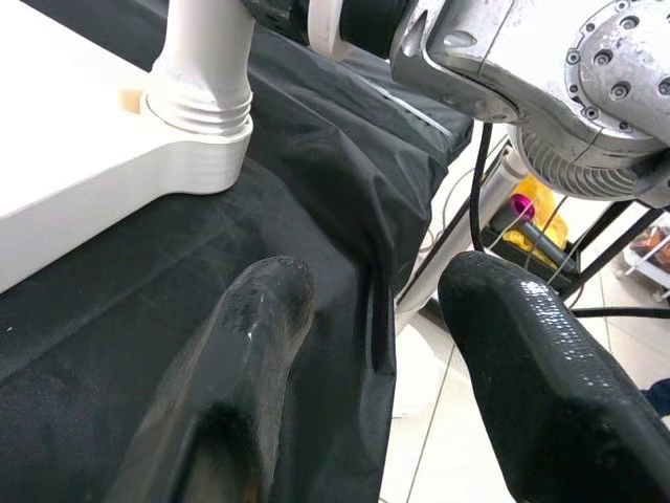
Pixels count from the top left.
depth margin the spot at pixel (x=410, y=206) over the spot at pixel (x=396, y=26) (centimeters): 18.7
farther item, the spot at pixel (x=548, y=291) vs the spot at pixel (x=619, y=63): spot at pixel (x=619, y=63)
camera range to the spot at pixel (x=28, y=321) (centimeters): 16.3
the spot at pixel (x=77, y=278)-to-spot at pixel (x=285, y=124) depth gap (centimeters): 18.2
the spot at pixel (x=285, y=124) distance from the spot at pixel (x=548, y=291) (centimeters): 32.7
